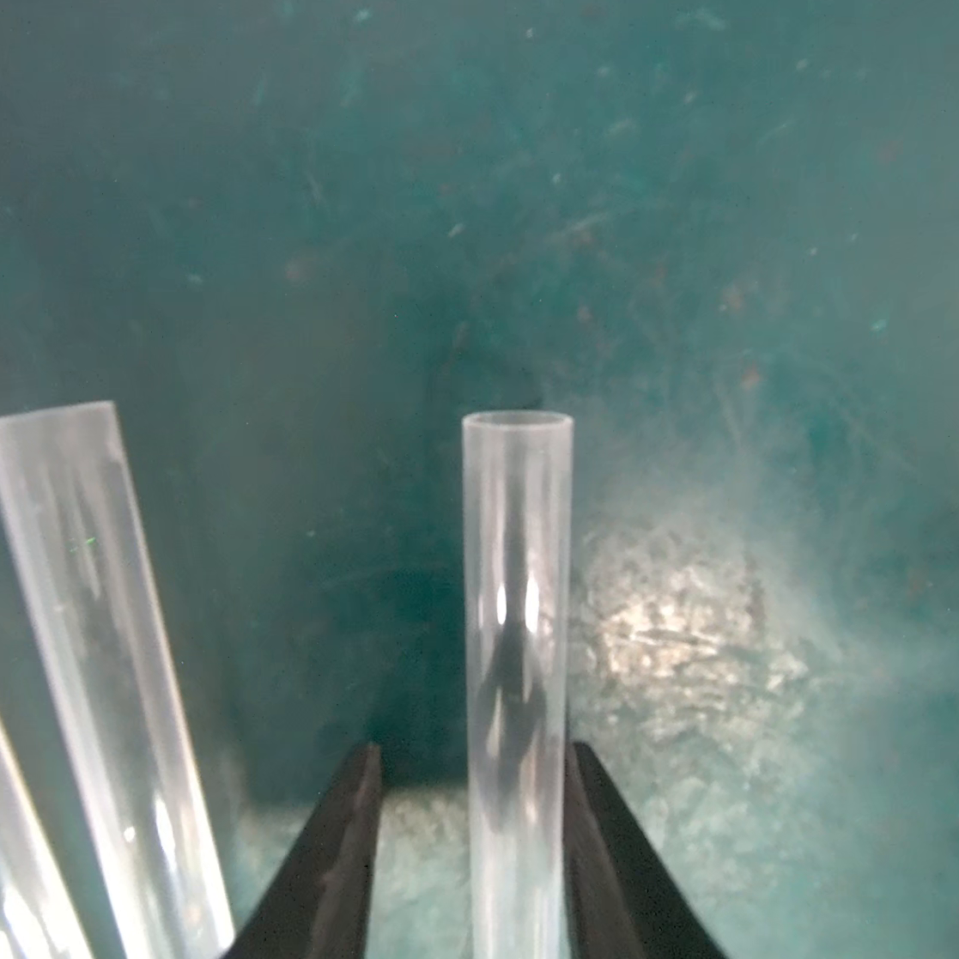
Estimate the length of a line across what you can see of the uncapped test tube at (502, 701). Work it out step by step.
Physical span: about 1.6 cm
Edges: (465, 702), (567, 700)
Apparent span = sqrt((567 - 465)^2 + (702 - 700)^2) = 102 px
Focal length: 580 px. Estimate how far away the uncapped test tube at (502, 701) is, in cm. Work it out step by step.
Distance = focal length * physical span / apparent span = 580 * 1.6 / 102 = 9.1 cm
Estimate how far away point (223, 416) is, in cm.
8.3
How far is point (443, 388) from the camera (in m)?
0.08
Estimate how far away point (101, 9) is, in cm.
7.3
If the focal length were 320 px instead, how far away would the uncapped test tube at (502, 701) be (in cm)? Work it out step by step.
Distance = focal length * physical span / apparent span = 320 * 1.6 / 102 = 5.0 cm
